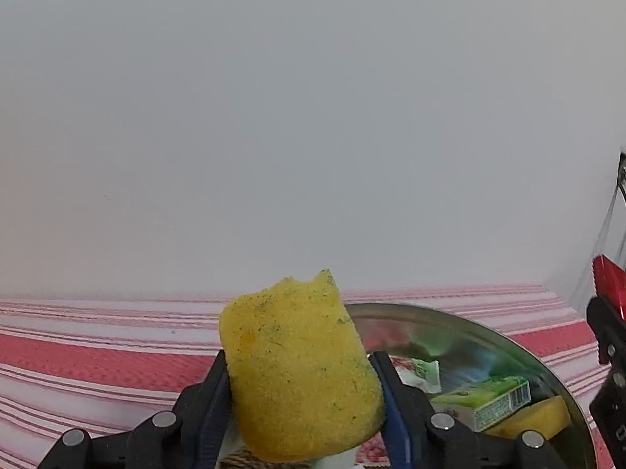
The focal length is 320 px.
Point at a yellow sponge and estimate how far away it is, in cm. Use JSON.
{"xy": [304, 383], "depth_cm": 10.2}
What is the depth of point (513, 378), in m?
0.208
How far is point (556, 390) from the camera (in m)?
0.173
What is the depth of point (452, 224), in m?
0.399
